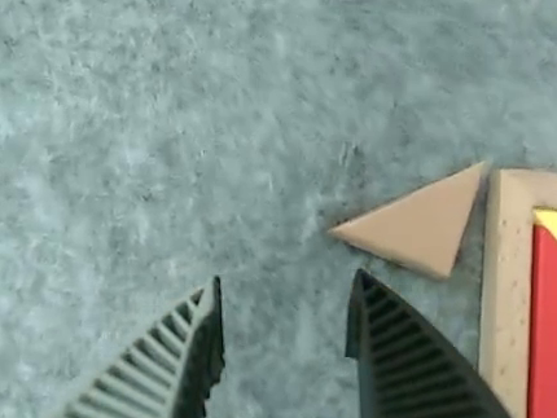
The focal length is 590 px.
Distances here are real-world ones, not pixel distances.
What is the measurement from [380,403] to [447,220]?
7.4cm

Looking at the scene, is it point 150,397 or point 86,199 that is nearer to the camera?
point 150,397

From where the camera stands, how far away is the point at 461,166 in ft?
0.532

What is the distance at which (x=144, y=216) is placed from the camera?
14.9 cm

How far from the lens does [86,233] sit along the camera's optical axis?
14.7cm

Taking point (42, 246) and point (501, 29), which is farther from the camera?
point (501, 29)

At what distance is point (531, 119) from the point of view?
0.166 m

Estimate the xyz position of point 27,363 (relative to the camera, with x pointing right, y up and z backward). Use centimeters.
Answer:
(-6.0, -3.7, -14.2)

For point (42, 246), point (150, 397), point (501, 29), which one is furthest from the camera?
point (501, 29)

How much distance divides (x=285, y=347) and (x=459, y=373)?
6.1 cm

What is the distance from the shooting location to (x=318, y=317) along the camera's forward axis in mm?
152

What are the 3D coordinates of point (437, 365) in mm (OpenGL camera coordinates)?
(26, -26, -98)

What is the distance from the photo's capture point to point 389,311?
115 mm

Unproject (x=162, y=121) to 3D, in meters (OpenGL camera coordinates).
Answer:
(-0.030, 0.023, -0.153)

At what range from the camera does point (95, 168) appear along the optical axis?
0.489ft

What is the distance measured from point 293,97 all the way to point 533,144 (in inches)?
2.69

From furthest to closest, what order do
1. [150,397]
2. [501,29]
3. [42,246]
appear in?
[501,29] → [42,246] → [150,397]

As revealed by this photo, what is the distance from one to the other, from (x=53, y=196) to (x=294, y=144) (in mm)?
63

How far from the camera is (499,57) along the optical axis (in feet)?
0.550

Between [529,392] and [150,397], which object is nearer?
[150,397]

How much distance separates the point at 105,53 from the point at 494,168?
10.9 centimetres

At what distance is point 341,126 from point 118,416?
9.9 cm

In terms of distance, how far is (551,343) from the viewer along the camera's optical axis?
152 millimetres
